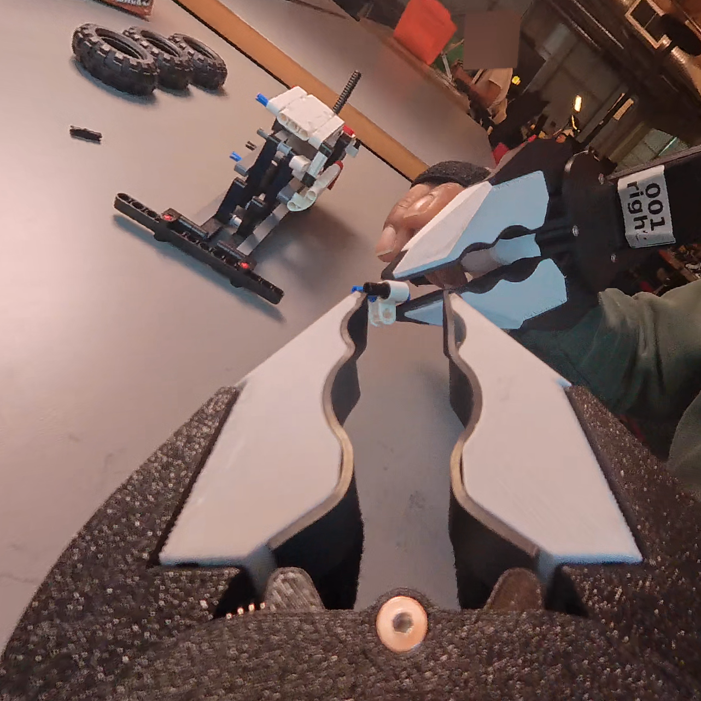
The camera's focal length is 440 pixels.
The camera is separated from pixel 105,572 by 3in.
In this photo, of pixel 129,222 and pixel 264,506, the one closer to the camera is pixel 264,506.
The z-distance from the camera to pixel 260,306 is 11in.
